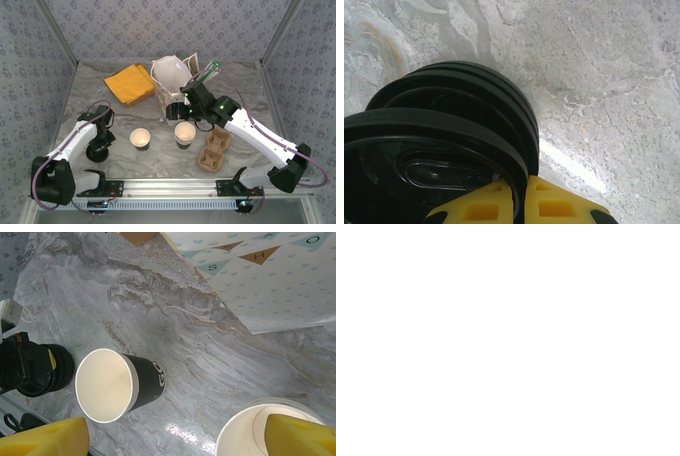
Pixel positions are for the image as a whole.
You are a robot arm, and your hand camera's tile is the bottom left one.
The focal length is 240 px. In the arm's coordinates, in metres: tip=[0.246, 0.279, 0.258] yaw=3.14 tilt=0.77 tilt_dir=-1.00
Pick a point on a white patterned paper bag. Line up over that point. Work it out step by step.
White patterned paper bag: pixel (271, 258)
Where the gripper would land: (263, 393)
Error right in the image ≈ 0.038 m
Error up in the image ≈ 0.074 m
Image right, in the arm's axes = (cos(yaw), sin(yaw)) = (cos(3.14), sin(3.14)) = (-1.000, 0.002)
Image up, in the arm's axes = (-sin(yaw), cos(yaw)) = (-0.002, -1.000)
Move = error right * image right + error up * image up = 0.038 * (-1.000, 0.002) + 0.074 * (-0.002, -1.000) = (-0.038, -0.074) m
New position = tip + move = (0.246, 0.279) + (-0.038, -0.074) = (0.208, 0.205) m
Length of the move = sqrt((-0.038)^2 + (-0.074)^2) = 0.083 m
Lined up to begin with (within 0.02 m)? 0.083 >= 0.02, so no
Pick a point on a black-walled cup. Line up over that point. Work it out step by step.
Black-walled cup: pixel (115, 385)
Where the gripper would land: (263, 393)
Error right in the image ≈ -0.200 m
Error up in the image ≈ 0.014 m
Image right, in the arm's axes = (cos(yaw), sin(yaw)) = (cos(3.14), sin(3.14)) = (-1.000, 0.002)
Image up, in the arm's axes = (-sin(yaw), cos(yaw)) = (-0.002, -1.000)
Move = error right * image right + error up * image up = -0.200 * (-1.000, 0.002) + 0.014 * (-0.002, -1.000) = (0.200, -0.014) m
New position = tip + move = (0.246, 0.279) + (0.200, -0.014) = (0.446, 0.265) m
Length of the move = sqrt(0.200^2 + (-0.014)^2) = 0.200 m
Lined up to begin with (within 0.02 m)? 0.200 >= 0.02, so no
